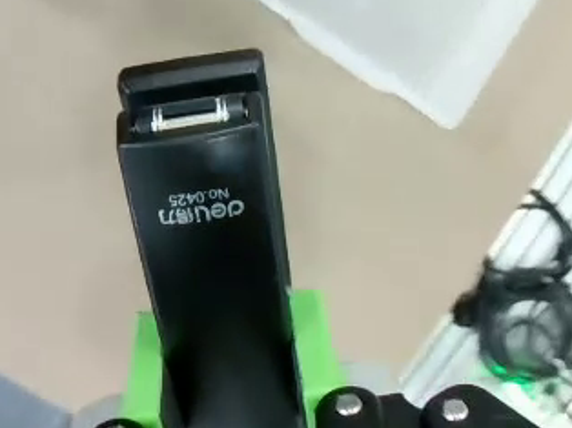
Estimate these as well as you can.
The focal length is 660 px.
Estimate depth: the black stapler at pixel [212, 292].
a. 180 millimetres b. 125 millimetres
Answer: b
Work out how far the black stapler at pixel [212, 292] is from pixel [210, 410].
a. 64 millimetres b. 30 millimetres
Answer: b
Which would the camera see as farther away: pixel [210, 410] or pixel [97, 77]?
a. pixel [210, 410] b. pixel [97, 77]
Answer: b
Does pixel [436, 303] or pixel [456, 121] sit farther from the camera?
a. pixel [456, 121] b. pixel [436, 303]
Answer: b
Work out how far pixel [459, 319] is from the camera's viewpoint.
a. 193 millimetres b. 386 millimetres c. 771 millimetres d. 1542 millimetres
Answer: c
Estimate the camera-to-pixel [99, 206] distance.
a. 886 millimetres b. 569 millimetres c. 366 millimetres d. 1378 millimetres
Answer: b
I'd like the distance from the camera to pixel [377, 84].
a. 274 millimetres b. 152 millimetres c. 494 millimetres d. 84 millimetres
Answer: c
